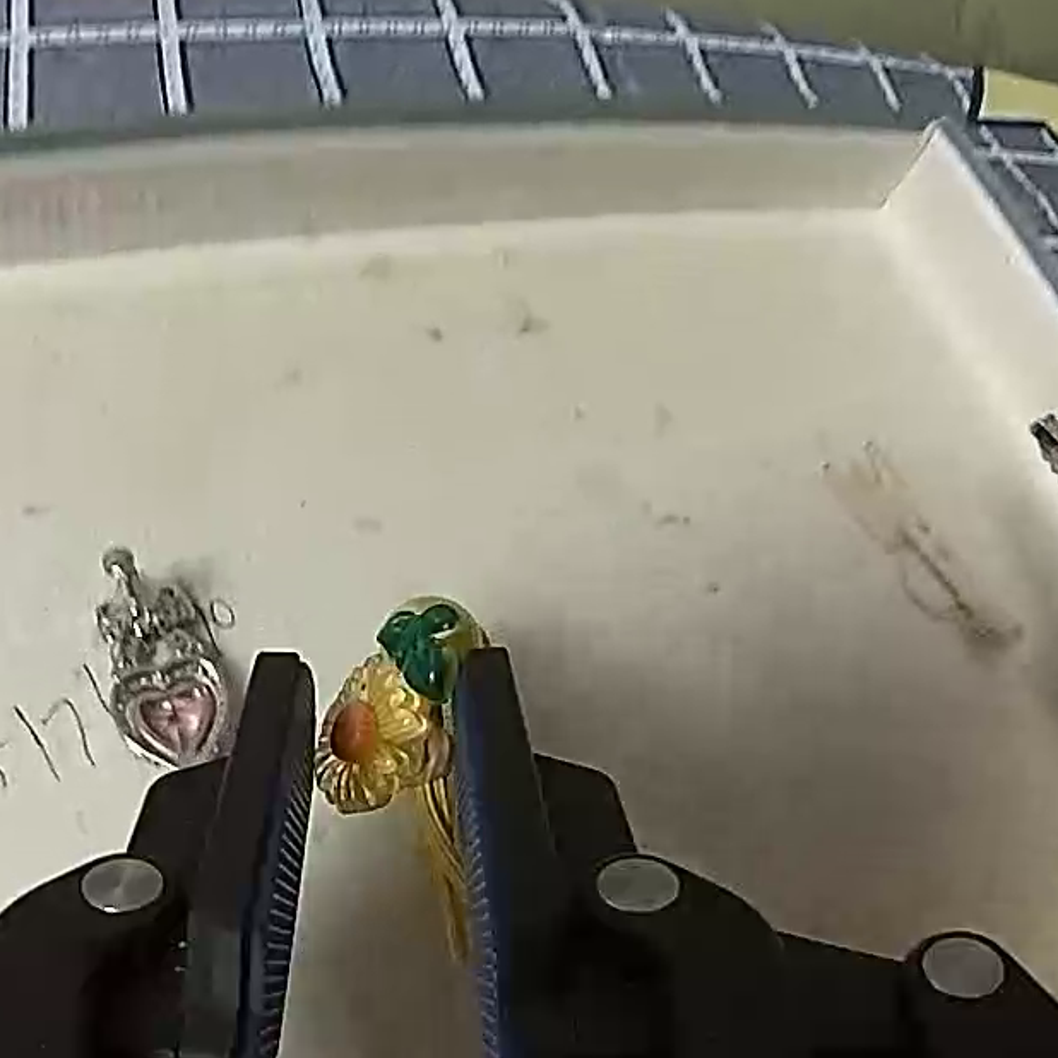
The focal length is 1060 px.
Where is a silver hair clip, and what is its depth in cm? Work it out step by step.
Pixel: (168, 689)
Endpoints: (109, 663), (215, 646)
Span in pixels = √((215 − 109)² + (663 − 646)²) = 107 px
True span ≈ 1.7 cm
Distance = focal length × true span ÷ span in pixels = 1060 × 1.7 ÷ 107 = 16.8 cm
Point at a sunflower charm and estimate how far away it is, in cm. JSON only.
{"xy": [387, 726], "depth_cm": 12.8}
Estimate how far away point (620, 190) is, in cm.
23.4
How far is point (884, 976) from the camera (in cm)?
7.0
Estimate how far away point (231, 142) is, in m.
0.194
